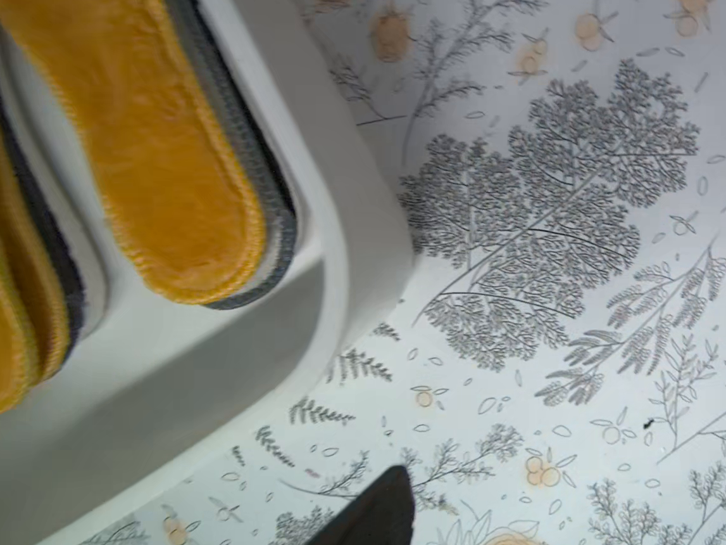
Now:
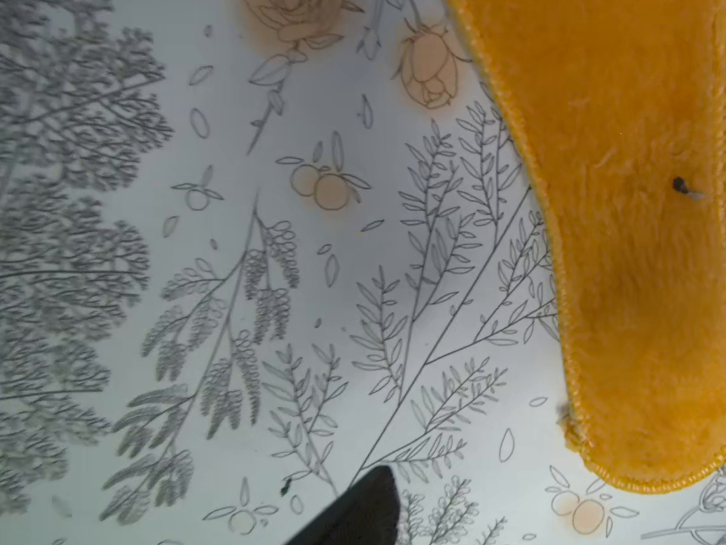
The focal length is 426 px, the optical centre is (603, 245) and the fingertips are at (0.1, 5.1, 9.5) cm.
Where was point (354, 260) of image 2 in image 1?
out of view
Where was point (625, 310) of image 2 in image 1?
out of view
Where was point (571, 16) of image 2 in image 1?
out of view
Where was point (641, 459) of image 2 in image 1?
out of view
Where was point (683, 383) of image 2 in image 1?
out of view
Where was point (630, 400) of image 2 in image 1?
out of view
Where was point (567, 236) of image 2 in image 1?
out of view
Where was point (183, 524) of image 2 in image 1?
[577, 420]
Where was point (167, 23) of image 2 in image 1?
[711, 125]
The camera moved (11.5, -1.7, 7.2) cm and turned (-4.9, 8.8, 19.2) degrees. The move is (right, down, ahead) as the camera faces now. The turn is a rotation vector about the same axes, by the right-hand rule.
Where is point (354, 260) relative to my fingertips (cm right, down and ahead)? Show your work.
Same point in image 1: out of view, so can't triangulate
Depth by eye ~ 12.8 cm
Right of the camera = (x - centre x) * depth / focal length = (354 - 603) * 12.8 / 426 = -7.5 cm
Down from the camera = (y - centre y) * depth / focal length = (260 - 245) * 12.8 / 426 = 0.5 cm
Offset = (right, down, depth) - fingertips = (-7.5, 0.5, 12.8) - (0.1, 5.1, 9.5) = (-7.6, -4.6, 3.3) cm
Between the fingers? no
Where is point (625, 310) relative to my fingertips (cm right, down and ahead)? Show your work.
Same point in image 1: out of view, so can't triangulate
Depth by eye ~ 12.8 cm
Right of the camera ~ 0.6 cm
Down from the camera ~ 1.8 cm
Offset = (right, down, depth) - fingertips = (0.6, 1.8, 12.8) - (0.1, 5.1, 9.5) = (0.5, -3.3, 3.3) cm
Between the fingers? no
